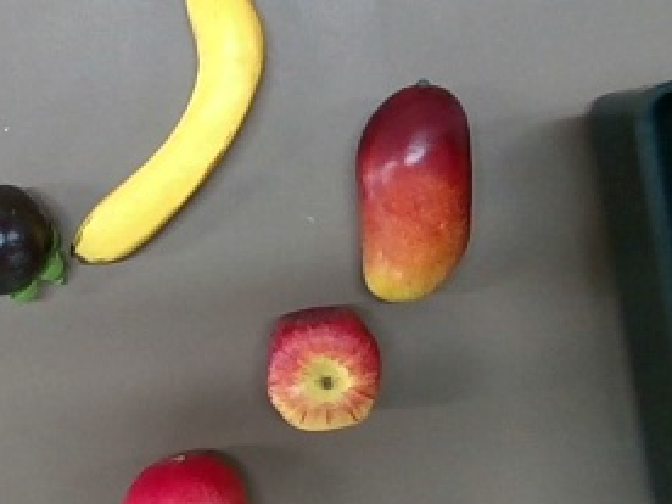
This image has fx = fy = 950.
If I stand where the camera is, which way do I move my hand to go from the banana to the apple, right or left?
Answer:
right
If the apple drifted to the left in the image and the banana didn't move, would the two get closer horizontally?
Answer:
yes
